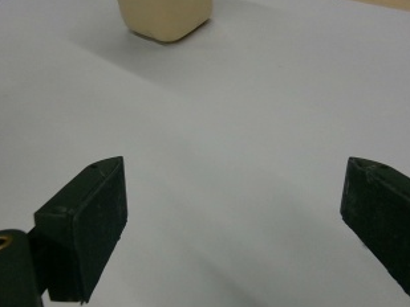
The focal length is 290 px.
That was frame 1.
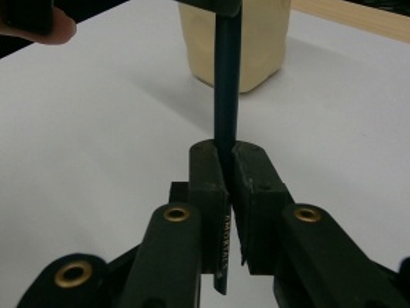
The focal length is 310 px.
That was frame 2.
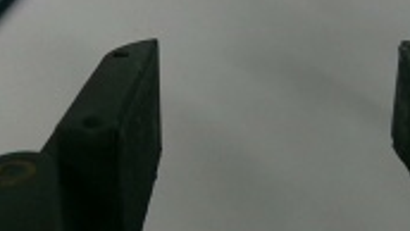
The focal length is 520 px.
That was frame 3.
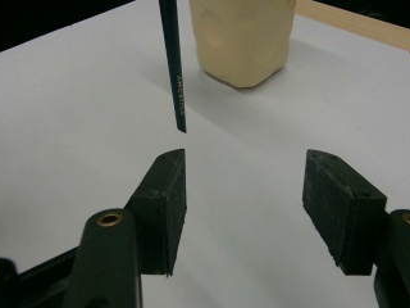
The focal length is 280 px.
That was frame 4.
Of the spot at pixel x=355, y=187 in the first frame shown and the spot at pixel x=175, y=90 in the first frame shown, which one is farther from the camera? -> the spot at pixel x=175, y=90 in the first frame shown
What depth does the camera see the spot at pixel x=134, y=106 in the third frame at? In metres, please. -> about 0.079 metres
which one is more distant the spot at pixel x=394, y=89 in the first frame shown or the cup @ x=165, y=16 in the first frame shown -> the cup @ x=165, y=16 in the first frame shown
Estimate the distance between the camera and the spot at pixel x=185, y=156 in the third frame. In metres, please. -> about 0.149 metres
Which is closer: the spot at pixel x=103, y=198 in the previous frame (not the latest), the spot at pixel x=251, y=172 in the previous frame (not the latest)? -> the spot at pixel x=103, y=198 in the previous frame (not the latest)
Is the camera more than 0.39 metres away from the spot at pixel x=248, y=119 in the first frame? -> no
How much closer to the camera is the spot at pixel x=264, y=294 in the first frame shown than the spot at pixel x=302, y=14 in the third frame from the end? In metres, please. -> 0.259 metres
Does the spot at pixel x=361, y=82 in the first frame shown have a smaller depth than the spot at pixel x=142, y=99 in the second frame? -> yes
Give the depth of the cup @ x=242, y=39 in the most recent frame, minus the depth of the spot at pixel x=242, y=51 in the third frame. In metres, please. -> 0.100 metres
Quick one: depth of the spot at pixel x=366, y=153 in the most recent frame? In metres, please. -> about 0.223 metres
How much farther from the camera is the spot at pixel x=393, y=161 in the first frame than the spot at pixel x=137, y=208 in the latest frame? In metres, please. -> 0.114 metres
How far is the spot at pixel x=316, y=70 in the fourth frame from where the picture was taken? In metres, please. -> about 0.305 metres
